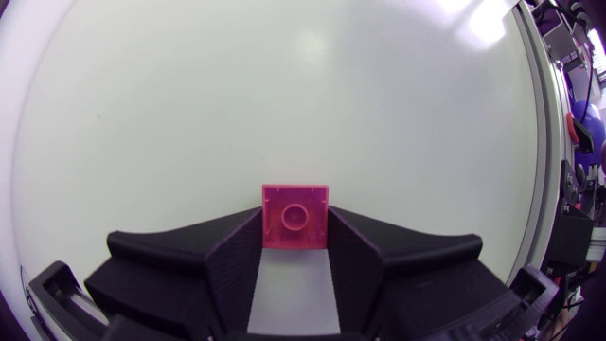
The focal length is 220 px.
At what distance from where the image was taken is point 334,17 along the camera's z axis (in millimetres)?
134

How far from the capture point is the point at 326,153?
12.3cm

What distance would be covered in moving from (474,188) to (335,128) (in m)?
0.118

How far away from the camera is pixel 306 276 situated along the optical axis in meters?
0.115

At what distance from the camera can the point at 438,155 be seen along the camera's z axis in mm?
120

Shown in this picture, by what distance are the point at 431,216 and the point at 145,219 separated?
0.196m

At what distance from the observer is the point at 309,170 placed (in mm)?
122

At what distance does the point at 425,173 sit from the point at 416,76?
6.8cm

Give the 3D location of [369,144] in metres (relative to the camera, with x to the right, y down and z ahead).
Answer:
(0.046, -0.006, 0.123)

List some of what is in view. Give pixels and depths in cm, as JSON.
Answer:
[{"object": "small pink-red brick", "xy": [295, 217], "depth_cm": 9.6}]

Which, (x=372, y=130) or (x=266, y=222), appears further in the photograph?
(x=372, y=130)

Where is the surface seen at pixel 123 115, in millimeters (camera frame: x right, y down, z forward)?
(-137, -32, 132)

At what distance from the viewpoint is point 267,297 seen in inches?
4.48

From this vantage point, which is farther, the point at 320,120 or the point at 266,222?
the point at 320,120

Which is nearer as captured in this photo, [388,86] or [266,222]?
[266,222]

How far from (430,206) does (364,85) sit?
0.090 meters

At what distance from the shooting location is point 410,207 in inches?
4.60

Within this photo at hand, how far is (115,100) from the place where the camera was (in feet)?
0.442
